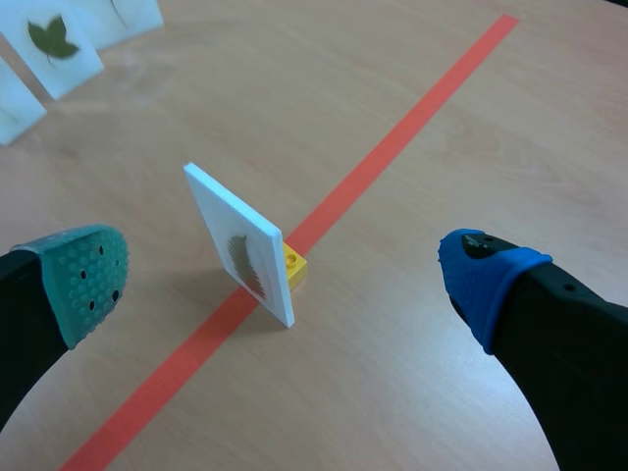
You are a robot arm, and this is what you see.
how far is the spot at (593, 320) from the spot at (1, 184) in real life
Use m. 0.420
how far is the spot at (228, 35) from the spot at (296, 114) in real life
Use m. 0.153
how far is the spot at (537, 354) from the spot at (421, 199) in real life
Use m. 0.243
Looking at this photo, is the spot at (421, 199) farther from the camera than the spot at (46, 454)? Reply YES or NO. YES
what is distance of the spot at (296, 114) to the camera
Use m. 0.367
Depth reading at the spot at (228, 35)? Use m. 0.432
